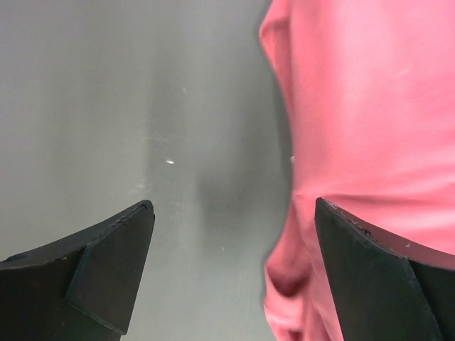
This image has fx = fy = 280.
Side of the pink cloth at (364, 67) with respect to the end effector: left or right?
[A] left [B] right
[B] right
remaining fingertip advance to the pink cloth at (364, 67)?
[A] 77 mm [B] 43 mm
[A] 77 mm
